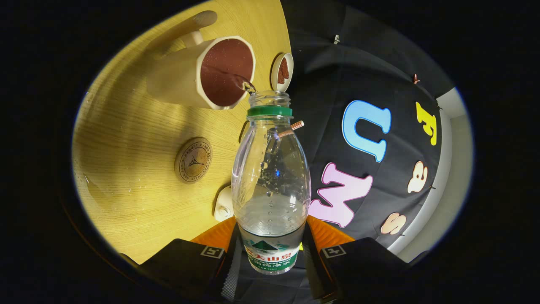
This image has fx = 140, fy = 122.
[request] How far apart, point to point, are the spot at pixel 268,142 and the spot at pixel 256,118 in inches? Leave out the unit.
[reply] 0.9
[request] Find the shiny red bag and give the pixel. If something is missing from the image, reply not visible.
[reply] not visible
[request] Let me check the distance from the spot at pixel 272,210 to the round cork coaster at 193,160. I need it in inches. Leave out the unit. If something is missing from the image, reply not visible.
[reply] 7.6
